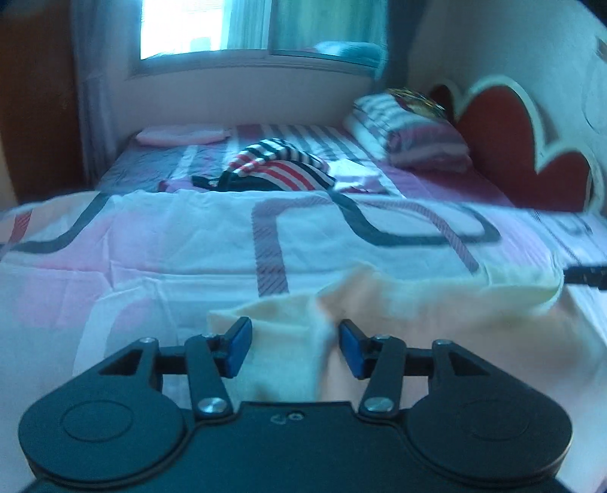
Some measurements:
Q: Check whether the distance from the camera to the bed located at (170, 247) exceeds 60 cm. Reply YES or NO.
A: NO.
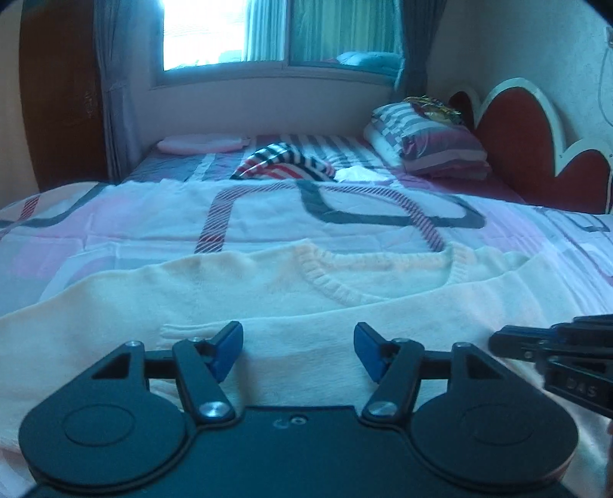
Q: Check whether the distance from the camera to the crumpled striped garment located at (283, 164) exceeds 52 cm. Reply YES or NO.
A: YES.
